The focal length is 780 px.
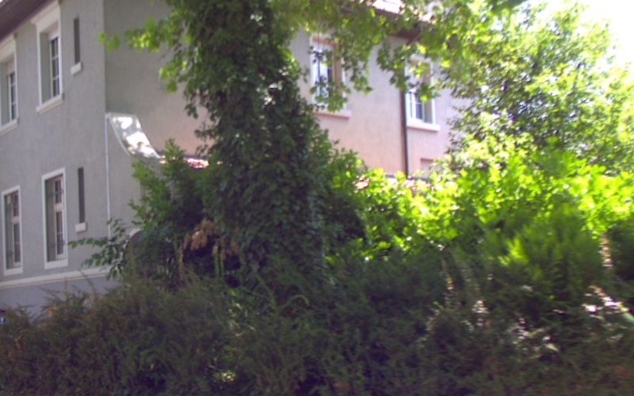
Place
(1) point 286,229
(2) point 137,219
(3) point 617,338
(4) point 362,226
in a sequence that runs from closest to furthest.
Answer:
(3) point 617,338 → (1) point 286,229 → (4) point 362,226 → (2) point 137,219

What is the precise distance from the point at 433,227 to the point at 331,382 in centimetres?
404

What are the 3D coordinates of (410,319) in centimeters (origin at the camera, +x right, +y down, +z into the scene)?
(92, 119, 805)

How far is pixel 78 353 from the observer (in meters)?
9.87

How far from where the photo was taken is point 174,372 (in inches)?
406

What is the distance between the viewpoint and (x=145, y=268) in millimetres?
12515

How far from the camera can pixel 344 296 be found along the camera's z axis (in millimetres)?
8701

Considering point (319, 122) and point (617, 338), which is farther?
point (319, 122)

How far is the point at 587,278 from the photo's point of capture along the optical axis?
7.48m

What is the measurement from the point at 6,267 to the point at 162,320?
12.0 metres

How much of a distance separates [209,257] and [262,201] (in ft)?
14.8

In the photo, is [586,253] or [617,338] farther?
[586,253]

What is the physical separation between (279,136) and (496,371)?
3.51 m

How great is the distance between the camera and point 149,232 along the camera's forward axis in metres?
13.3

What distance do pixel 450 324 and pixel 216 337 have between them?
9.05 feet

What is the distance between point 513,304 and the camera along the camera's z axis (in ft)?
24.7

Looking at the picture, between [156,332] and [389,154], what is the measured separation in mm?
13446

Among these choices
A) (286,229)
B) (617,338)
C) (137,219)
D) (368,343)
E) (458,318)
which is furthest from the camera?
(137,219)

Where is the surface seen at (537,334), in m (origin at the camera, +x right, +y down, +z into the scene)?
(1.95, 1.21, 7.46)

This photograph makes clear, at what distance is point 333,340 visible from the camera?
27.1 ft

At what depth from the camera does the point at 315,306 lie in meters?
8.96

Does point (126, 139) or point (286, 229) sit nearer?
point (286, 229)

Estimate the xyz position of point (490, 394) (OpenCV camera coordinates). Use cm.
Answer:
(152, 171, 723)
